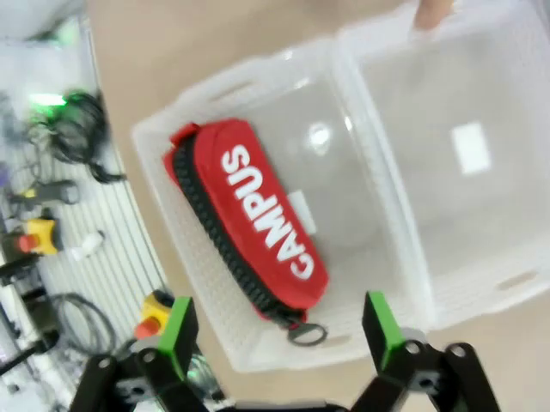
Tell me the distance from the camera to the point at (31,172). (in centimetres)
57.8 cm
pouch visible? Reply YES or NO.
YES
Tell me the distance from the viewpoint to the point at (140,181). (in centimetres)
38.0 cm
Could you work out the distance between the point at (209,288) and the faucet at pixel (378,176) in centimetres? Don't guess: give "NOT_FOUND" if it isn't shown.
NOT_FOUND
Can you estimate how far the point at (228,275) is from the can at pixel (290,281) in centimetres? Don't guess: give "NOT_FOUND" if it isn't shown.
NOT_FOUND
